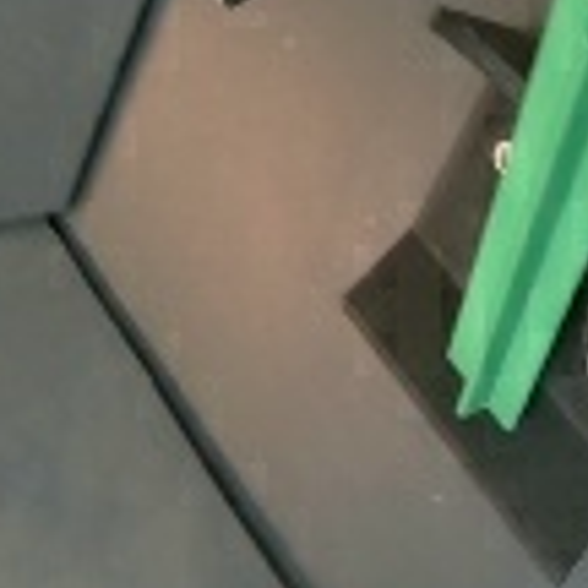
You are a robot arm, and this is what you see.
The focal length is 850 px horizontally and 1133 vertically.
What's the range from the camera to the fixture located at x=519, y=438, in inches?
12.8 in
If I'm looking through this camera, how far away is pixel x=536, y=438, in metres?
0.326 m
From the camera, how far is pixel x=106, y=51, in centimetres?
45.2 cm
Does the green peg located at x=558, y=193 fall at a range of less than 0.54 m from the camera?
Yes
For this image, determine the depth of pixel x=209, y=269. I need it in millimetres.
440 mm
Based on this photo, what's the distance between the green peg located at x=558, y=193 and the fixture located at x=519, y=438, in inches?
4.1 in
